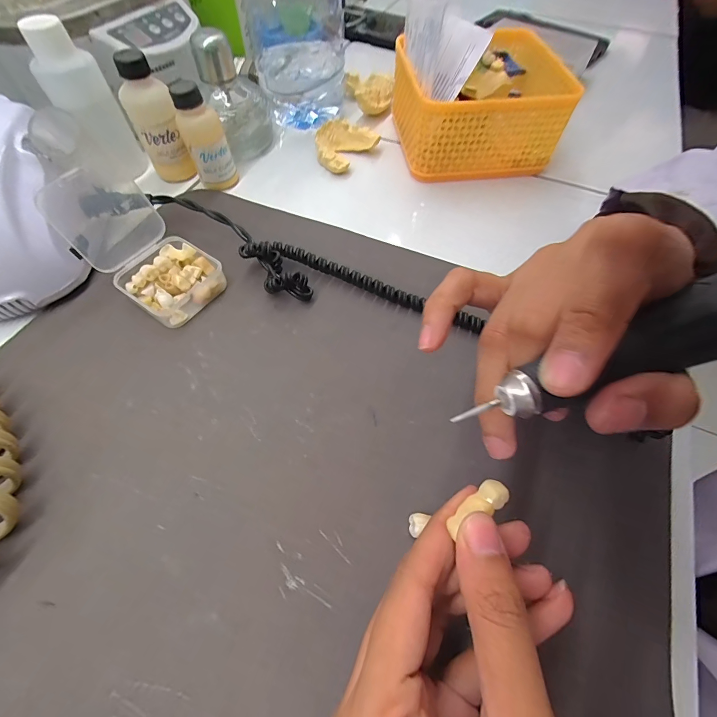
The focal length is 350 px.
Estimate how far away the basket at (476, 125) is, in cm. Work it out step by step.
Edges: (392, 96), (582, 95)
Actual size ~ 17.7 cm
Size in pixels = sqrt((582 - 392)**2 + (96 - 95)**2) = 190 px
Depth = focal length * actual size / size in pixels = 350 * 17.7 / 190 = 32.6 cm
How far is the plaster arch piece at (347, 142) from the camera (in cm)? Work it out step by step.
Edges: (322, 166), (367, 127)
Actual size ~ 5.6 cm
Size in pixels = sqrt((367 - 322)**2 + (166 - 127)**2) = 60 px
Depth = focal length * actual size / size in pixels = 350 * 5.6 / 60 = 32.7 cm
